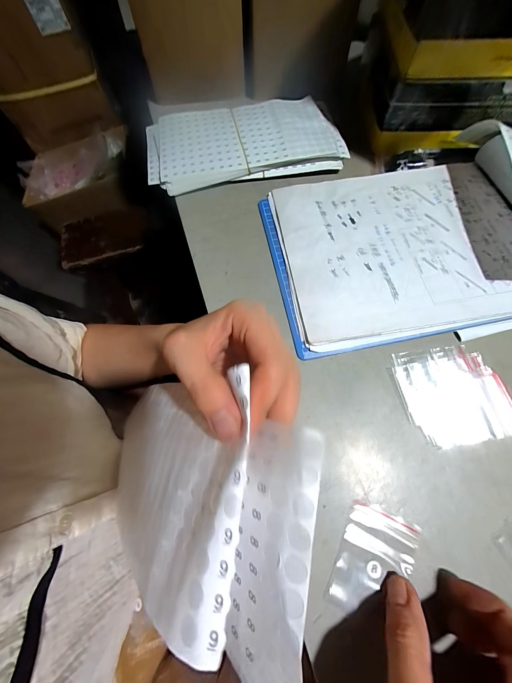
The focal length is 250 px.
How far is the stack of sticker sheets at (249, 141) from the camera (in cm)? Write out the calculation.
Edge pixels: (147, 161), (337, 129)
Real span ≈ 26.1 cm
Span in the image = √((337 − 147)² + (161 − 129)²) = 193 px
Depth = focal length × real span / span in the image = 250 × 26.1 / 193 = 33.8 cm
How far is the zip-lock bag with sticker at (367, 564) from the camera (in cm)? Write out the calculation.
Edge pixels: (379, 506), (346, 613)
Real span ≈ 8.0 cm
Span in the image = √((379 − 346)² + (613 − 506)²) = 112 px
Depth = focal length × real span / span in the image = 250 × 8.0 / 112 = 17.9 cm
